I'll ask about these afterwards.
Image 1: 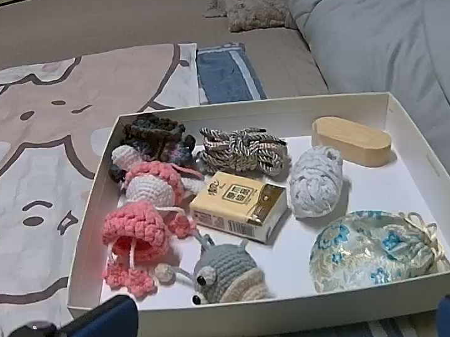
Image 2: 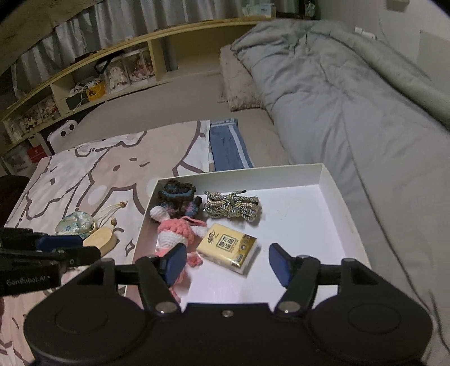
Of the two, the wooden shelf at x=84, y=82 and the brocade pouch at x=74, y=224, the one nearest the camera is the brocade pouch.
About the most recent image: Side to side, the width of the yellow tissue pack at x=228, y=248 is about 5.6 centimeters.
